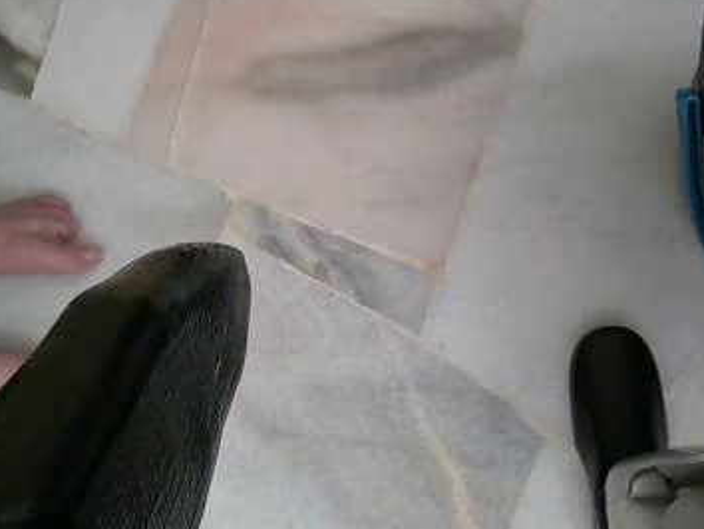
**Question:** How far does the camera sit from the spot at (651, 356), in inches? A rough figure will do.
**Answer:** Approximately 24 inches

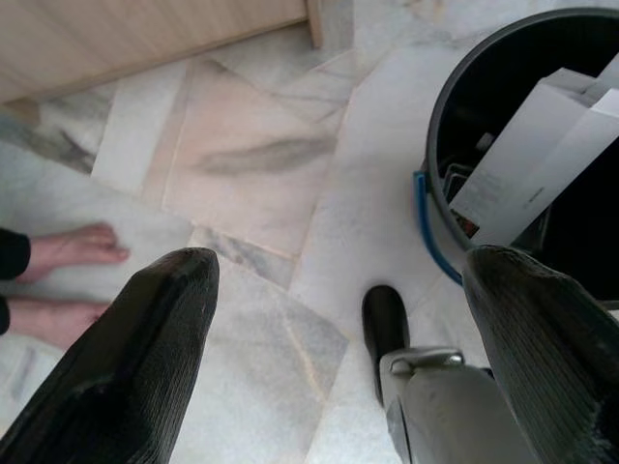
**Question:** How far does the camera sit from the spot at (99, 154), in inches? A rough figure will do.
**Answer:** Approximately 29 inches

